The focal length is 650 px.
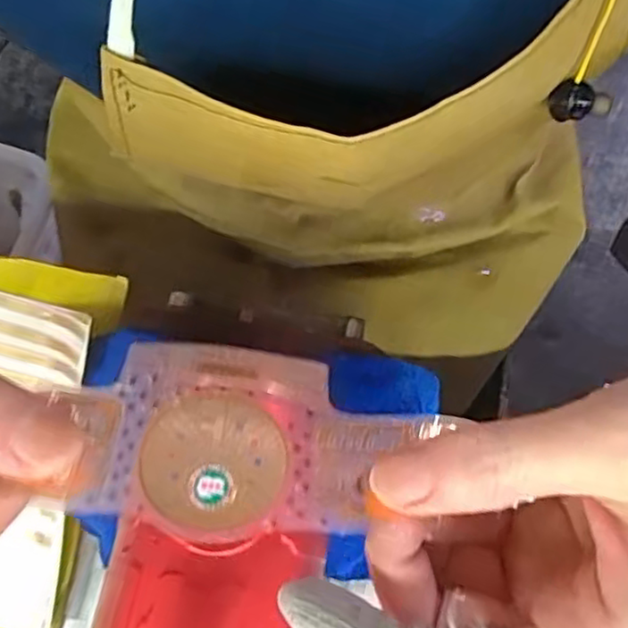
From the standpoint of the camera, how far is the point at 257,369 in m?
0.200

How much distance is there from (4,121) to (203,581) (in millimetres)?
991

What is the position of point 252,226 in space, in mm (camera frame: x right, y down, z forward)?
(-39, -55, 401)

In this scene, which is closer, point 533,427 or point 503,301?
point 533,427

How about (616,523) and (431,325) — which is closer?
(616,523)

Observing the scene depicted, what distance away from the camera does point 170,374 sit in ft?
0.641

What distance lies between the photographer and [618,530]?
166 mm

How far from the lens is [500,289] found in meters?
0.470

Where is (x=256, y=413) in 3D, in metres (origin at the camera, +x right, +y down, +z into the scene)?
(-0.017, 0.028, 0.191)

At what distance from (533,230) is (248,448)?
13.30 inches

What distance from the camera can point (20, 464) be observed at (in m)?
0.166

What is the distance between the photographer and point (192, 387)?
0.636 feet

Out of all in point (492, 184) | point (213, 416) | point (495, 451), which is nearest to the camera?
point (495, 451)

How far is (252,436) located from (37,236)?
73.3 centimetres

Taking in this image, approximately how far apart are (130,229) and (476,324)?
0.842 feet

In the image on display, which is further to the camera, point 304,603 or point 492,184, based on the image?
point 492,184

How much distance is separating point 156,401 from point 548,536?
126mm

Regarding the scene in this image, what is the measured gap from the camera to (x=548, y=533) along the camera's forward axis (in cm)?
20.9

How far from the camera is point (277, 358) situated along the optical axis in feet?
0.665

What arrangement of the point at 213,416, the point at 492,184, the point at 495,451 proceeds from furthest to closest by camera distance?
the point at 492,184 > the point at 213,416 > the point at 495,451

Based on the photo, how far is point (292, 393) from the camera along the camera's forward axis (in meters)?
0.197

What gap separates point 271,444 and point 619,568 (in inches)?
3.58

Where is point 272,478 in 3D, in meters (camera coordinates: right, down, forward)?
(-0.011, 0.044, 0.182)
